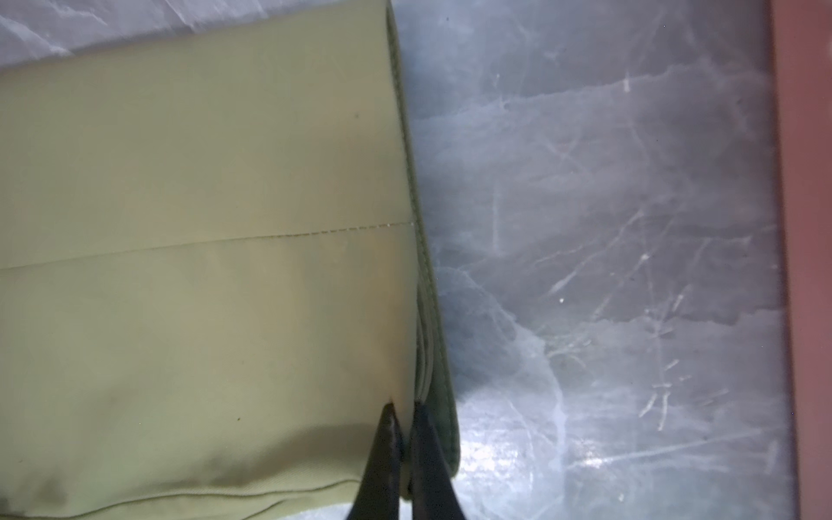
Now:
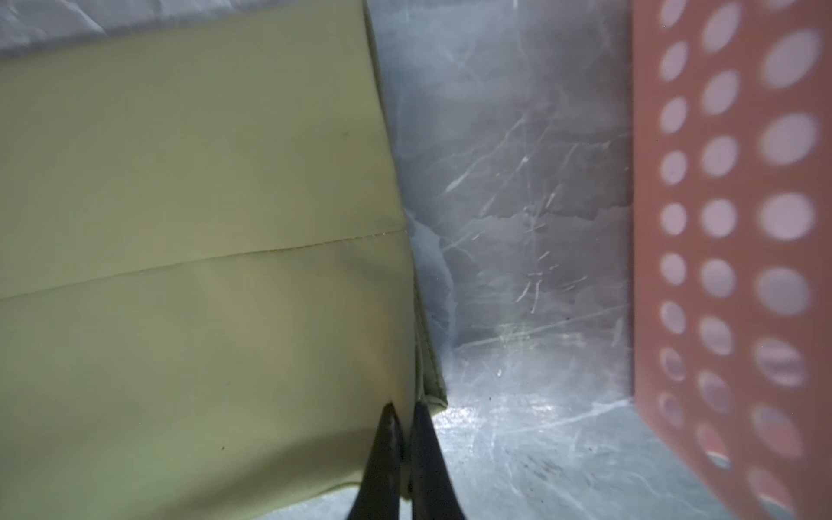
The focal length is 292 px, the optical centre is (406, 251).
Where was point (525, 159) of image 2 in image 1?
[645, 256]
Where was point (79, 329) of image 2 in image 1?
[166, 447]
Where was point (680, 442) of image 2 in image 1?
out of view
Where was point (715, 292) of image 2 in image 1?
out of view
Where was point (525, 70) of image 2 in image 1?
[642, 159]
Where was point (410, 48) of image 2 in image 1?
[506, 140]
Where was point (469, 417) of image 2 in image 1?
out of view
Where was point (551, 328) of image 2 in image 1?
[685, 448]
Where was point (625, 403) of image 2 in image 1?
out of view
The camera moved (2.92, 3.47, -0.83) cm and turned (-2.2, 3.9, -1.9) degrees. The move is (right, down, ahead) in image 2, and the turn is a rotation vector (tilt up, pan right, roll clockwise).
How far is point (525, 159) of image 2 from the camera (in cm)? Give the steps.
Same point in image 1: (645, 256)
Lens distortion: small
Without the rotation = (645, 256) rotated by (2.2, -3.9, 1.9) degrees = (613, 252)
Disparity in y = 252 - 159 = 93 px
Pixels from centre = 252 - 251 = 1 px
Depth = (focal length × move down - pixels from centre × move ahead) / disparity = (292 × 3.47 - 1 × (-0.83)) / 93 = (1013.24 - (-0.83)) / 93 = 1014.07 / 93 = 10.9 cm
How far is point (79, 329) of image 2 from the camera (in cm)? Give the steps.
Same point in image 1: (166, 447)
Lens distortion: small, but non-square pixels can throw off triangulation
Estimated depth ≈ 11.8 cm
